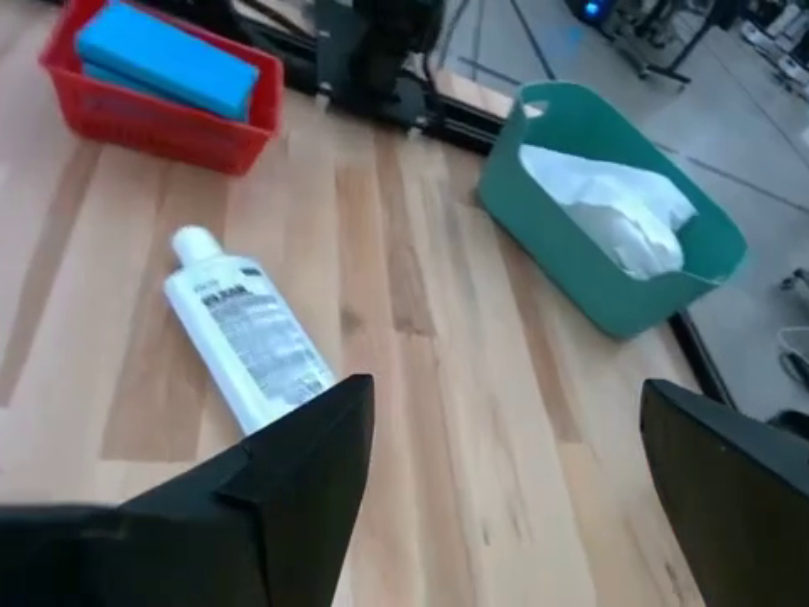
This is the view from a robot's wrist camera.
Quick check: the bottle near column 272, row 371 or the red basket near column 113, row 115, which is closer to the claw? bottle
